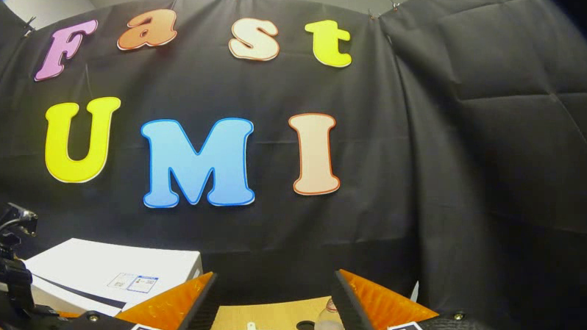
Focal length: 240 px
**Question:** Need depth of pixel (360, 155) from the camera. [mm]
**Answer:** 783 mm

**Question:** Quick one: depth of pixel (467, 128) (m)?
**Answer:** 0.57 m

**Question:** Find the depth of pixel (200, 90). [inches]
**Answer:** 26 in

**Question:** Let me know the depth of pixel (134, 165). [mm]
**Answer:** 585 mm

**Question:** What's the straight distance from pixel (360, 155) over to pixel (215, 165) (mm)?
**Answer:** 475 mm

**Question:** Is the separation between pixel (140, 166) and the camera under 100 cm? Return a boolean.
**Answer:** true

